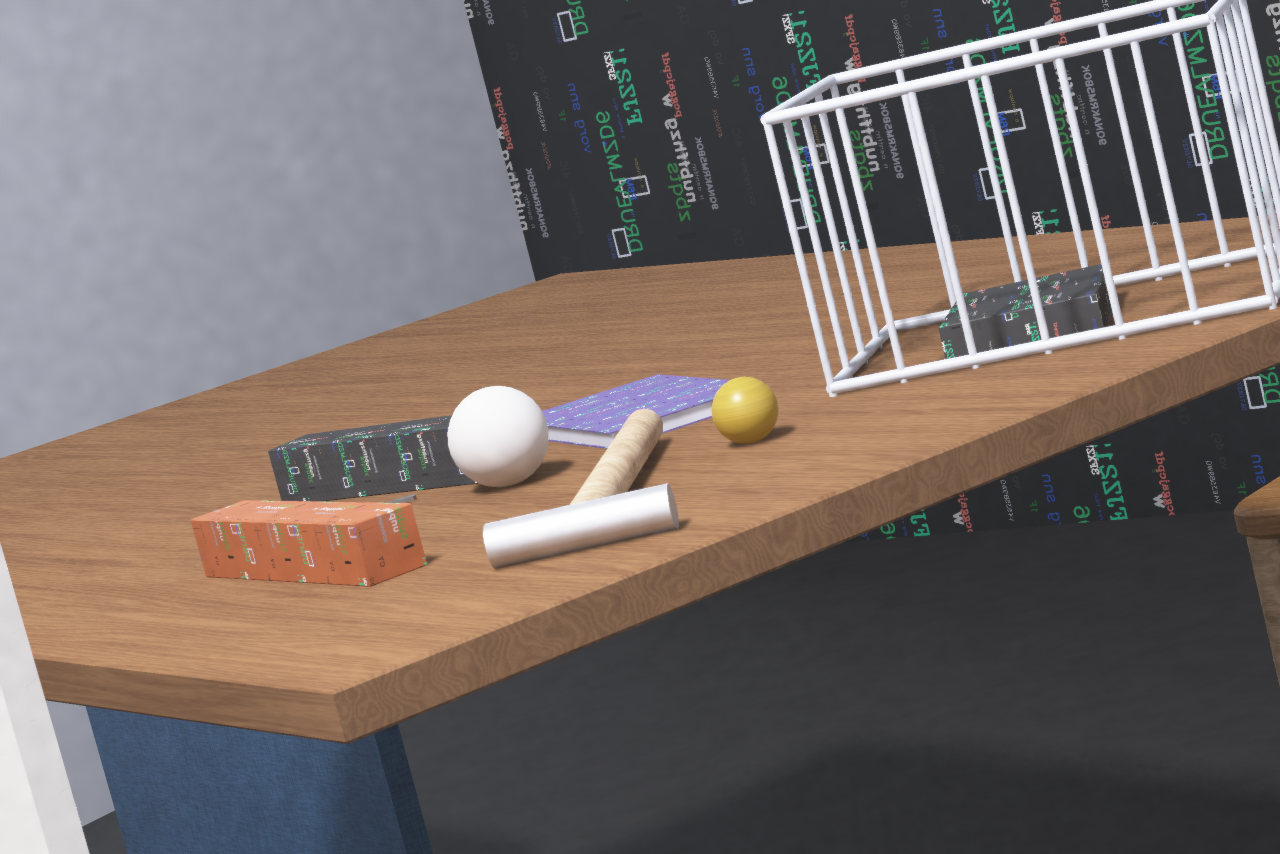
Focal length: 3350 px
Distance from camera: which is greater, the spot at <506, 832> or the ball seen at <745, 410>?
the spot at <506, 832>

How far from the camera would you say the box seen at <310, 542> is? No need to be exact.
about 7 ft

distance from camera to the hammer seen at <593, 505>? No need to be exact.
about 6 ft

